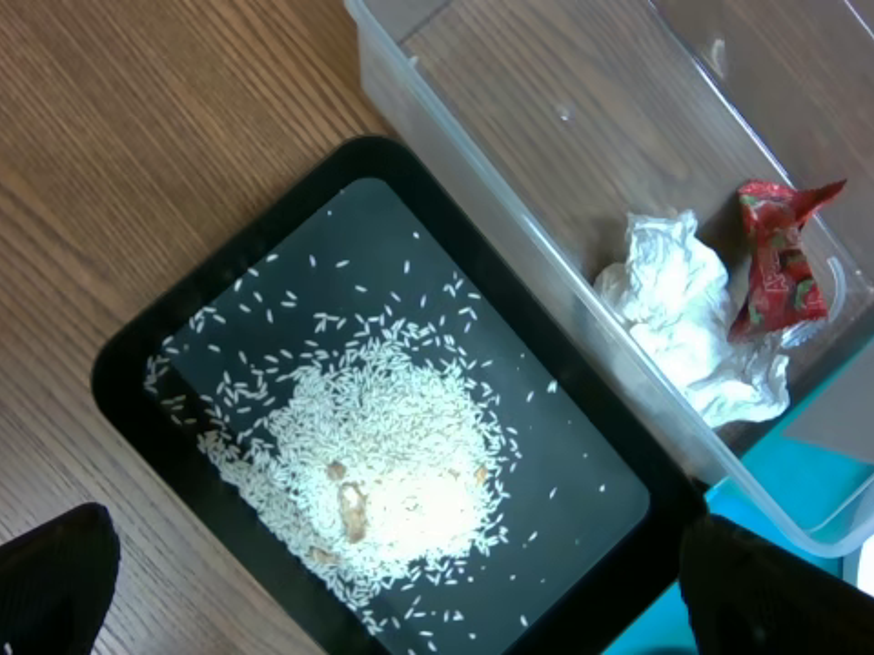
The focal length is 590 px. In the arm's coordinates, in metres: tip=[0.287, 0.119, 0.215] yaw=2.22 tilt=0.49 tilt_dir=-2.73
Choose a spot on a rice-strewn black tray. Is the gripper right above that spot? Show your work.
Rice-strewn black tray: at (133, 372)
Going straight down, the gripper lands at: (348, 401)
Error right in the picture ≈ -0.109 m
Error up in the picture ≈ 0.015 m
Picture right, in the arm's axes = (cos(yaw), sin(yaw)) = (cos(2.22), sin(2.22)) = (-0.605, 0.797)
Picture up, in the arm's axes = (-sin(yaw), cos(yaw)) = (-0.797, -0.605)
Move = error right × picture right + error up × picture up = -0.109 × (-0.605, 0.797) + 0.015 × (-0.797, -0.605) = (0.054, -0.096) m
Goal = tip + move = (0.287, 0.119) + (0.054, -0.096) = (0.341, 0.023) m
Distance to move = √(0.054² + (-0.096)²) = 0.110 m
Lined up (within 0.02 m)? 0.110 ≥ 0.02, so no
